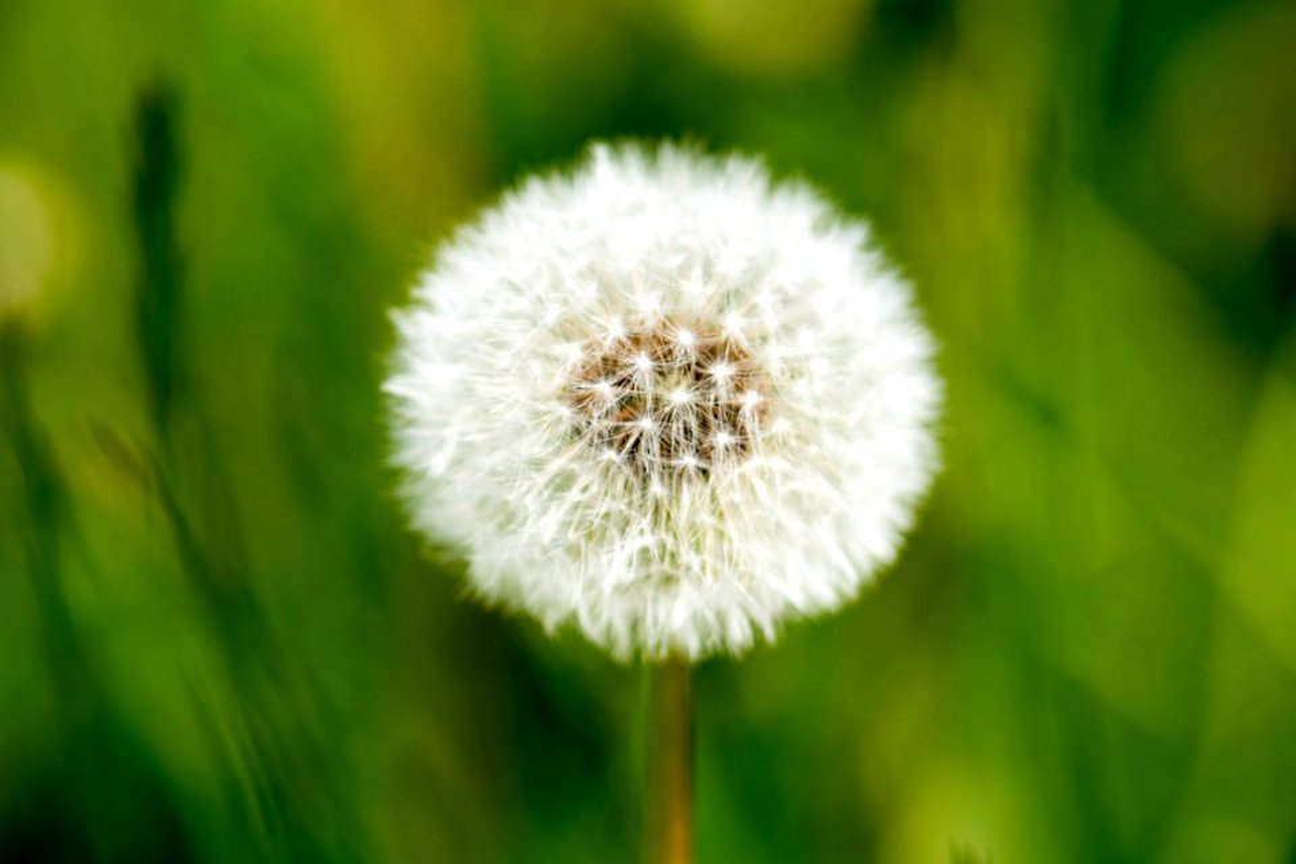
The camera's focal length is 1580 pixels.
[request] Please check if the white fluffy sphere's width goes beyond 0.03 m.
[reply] Yes
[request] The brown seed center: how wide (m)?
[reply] Best guess: 0.016 m.
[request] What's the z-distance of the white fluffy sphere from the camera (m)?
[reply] Looks like 0.126 m.
